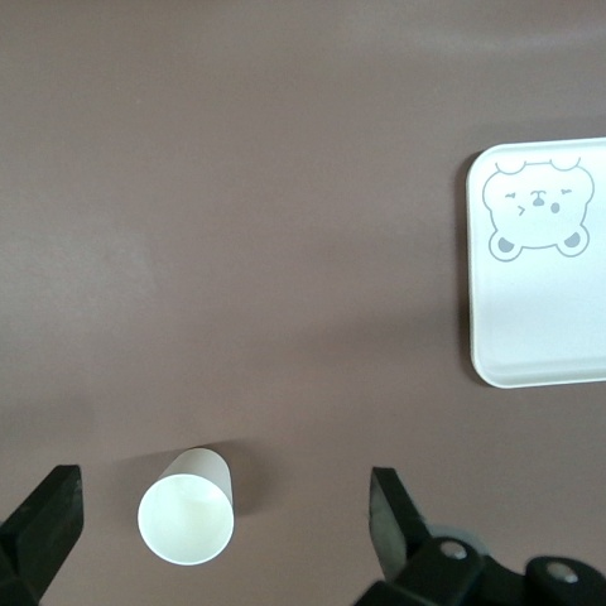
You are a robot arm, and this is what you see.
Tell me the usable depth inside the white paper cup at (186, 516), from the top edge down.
8 cm.
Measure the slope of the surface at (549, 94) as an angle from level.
0 deg.
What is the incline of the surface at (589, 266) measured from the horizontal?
0 deg.
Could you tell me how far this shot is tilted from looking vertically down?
8 deg.
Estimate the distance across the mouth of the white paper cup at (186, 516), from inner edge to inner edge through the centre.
7 cm.
